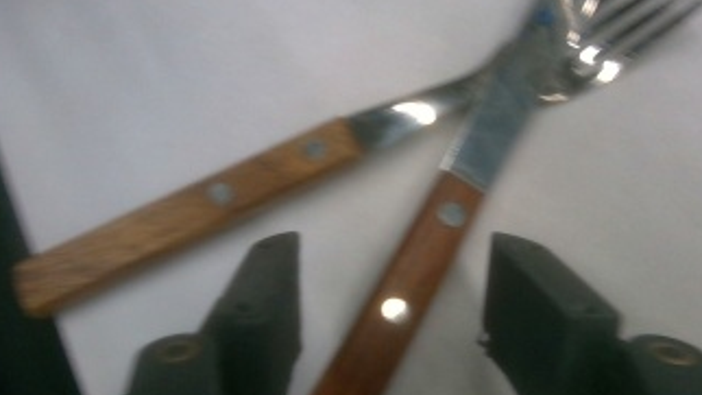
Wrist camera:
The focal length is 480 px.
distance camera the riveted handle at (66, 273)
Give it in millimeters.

125

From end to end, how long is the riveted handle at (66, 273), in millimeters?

98

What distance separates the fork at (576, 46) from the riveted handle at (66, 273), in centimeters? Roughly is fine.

15

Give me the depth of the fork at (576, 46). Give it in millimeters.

131

